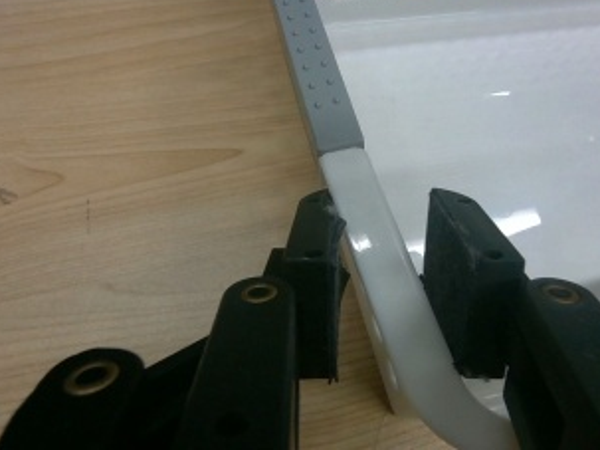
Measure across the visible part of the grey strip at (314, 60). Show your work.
Real size ≈ 1.4 cm
Edges: (290, 68), (334, 54)
Apparent size = sqrt((334 - 290)^2 + (68 - 54)^2) = 46 px
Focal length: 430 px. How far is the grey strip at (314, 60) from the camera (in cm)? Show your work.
Depth = focal length * real size / apparent size = 430 * 1.4 / 46 = 13.1 cm
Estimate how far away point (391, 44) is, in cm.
22.7
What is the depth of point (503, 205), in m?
0.19
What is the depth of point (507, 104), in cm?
21.8
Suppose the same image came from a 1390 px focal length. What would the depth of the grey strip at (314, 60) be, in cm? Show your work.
Depth = focal length * real size / apparent size = 1390 * 1.4 / 46 = 42.3 cm
